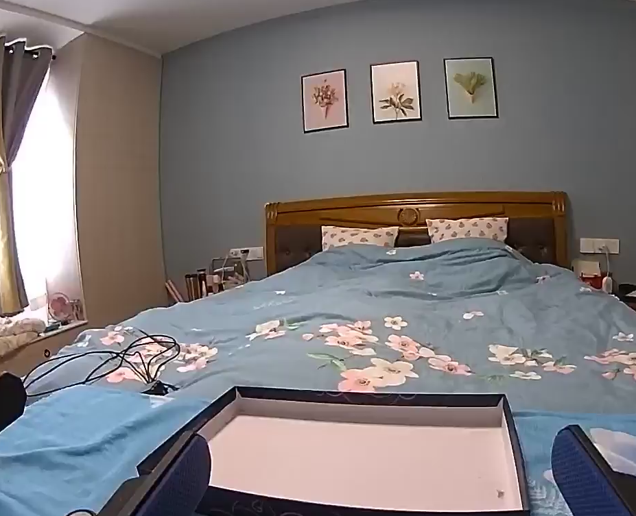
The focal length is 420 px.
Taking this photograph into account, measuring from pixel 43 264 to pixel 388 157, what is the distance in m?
2.323

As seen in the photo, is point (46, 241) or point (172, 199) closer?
point (46, 241)

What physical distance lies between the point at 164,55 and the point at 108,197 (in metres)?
1.298

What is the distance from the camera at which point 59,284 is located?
2.430 metres

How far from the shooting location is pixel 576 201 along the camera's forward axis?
6.822ft

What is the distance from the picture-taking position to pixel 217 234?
9.572 feet

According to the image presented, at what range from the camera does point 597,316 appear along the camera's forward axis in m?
1.018

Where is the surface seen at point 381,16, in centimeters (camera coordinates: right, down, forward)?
(34.3, -158.4, 239.0)

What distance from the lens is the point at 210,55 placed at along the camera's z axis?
9.328 ft

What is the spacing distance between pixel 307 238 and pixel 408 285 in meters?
1.024

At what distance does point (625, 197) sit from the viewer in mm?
1962

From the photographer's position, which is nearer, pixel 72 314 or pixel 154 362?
pixel 154 362

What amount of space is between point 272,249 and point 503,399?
2351 mm

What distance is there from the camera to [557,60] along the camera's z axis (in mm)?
2035

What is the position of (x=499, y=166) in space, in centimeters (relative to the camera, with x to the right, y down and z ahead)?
(101.9, -55.5, 222.5)

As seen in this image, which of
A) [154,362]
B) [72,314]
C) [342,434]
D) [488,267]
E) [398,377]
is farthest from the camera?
[72,314]

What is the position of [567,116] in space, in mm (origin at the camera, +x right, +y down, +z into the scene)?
(1398, -886, 2051)

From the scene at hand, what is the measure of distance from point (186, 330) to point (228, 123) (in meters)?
1.965

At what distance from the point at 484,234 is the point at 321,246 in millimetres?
947

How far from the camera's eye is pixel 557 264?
2045 millimetres

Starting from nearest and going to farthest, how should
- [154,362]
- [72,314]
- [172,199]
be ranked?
[154,362], [72,314], [172,199]

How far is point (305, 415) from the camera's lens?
0.429 m

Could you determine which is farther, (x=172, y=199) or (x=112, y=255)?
(x=172, y=199)
